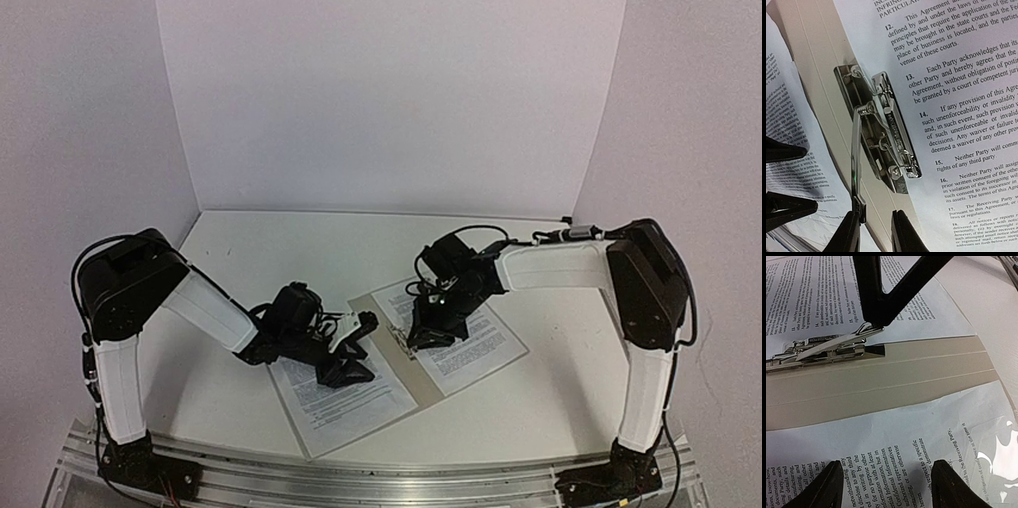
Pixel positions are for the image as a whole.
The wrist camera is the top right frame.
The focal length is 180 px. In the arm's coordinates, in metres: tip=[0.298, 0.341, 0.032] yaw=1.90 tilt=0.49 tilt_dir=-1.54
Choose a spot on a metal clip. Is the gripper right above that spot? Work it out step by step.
Metal clip: pixel (884, 123)
Spot straight below the gripper: (898, 181)
Offset right in the picture ≈ -0.011 m
Offset up in the picture ≈ 0.043 m
Picture right, in the arm's axes = (cos(yaw), sin(yaw)) = (cos(1.90), sin(1.90)) = (-0.323, 0.946)
Picture up, in the arm's axes = (-sin(yaw), cos(yaw)) = (-0.946, -0.323)
Move = offset right × picture right + offset up × picture up = -0.011 × (-0.323, 0.946) + 0.043 × (-0.946, -0.323) = (-0.037, -0.024) m
Goal = tip + move = (0.298, 0.341) + (-0.037, -0.024) = (0.261, 0.317) m
Distance to move = √((-0.037)² + (-0.024)²) = 0.044 m
Lined up (within 0.02 m)? 0.044 ≥ 0.02, so no
